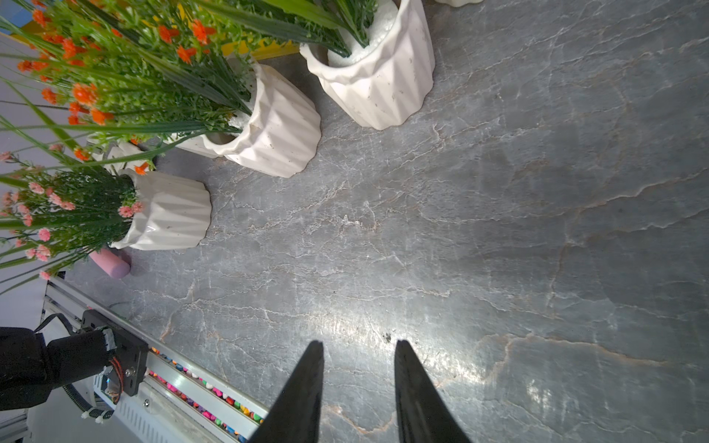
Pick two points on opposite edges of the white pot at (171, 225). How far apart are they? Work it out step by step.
Actual size ≈ 8.5 cm
Edge pixels: (158, 249), (165, 174)
Apparent size = √((165 - 158)² + (249 - 174)²) = 75 px
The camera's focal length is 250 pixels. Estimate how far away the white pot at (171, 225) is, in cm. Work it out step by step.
Depth = focal length × actual size / apparent size = 250 × 8.5 / 75 = 28.3 cm
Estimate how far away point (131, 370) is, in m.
0.354
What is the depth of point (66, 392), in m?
0.445
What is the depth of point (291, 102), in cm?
22.4
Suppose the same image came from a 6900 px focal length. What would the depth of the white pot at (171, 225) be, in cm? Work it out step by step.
Depth = focal length × actual size / apparent size = 6900 × 8.5 / 75 = 782.0 cm
